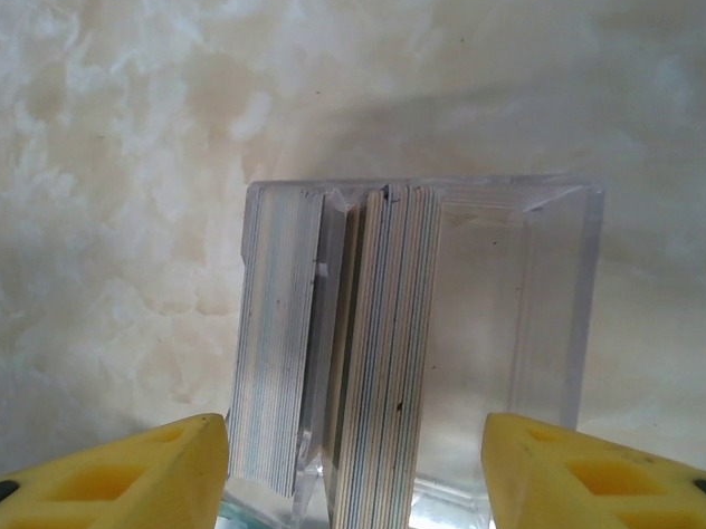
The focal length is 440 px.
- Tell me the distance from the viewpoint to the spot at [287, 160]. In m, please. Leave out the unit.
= 0.191
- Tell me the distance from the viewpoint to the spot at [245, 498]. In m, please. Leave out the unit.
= 0.192
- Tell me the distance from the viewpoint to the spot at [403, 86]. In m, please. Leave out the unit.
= 0.171
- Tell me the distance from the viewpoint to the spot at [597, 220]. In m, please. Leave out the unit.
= 0.142
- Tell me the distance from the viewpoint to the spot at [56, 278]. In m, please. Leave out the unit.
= 0.251
